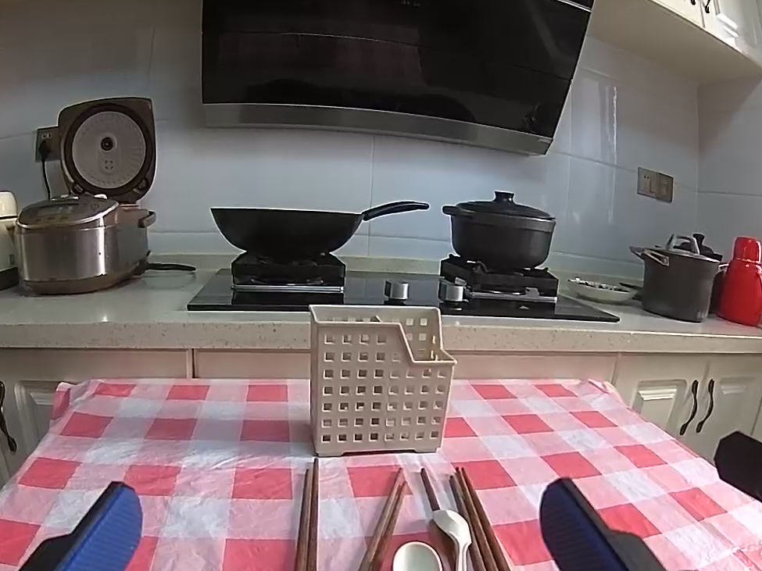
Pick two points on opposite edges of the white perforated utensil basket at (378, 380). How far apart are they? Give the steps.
Physical span ≈ 14.8 cm
Edges: (310, 381), (452, 381)
Span in pixels = 452 - 310 = 142 px
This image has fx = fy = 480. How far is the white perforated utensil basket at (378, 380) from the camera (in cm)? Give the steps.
Depth = focal length * physical span / span in pixels = 480 * 14.8 / 142 = 50.0 cm
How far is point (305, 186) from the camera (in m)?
1.19
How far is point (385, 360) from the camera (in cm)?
47.8
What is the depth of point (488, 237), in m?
0.93
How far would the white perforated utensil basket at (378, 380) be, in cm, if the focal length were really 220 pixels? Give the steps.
Depth = focal length * physical span / span in pixels = 220 * 14.8 / 142 = 22.9 cm
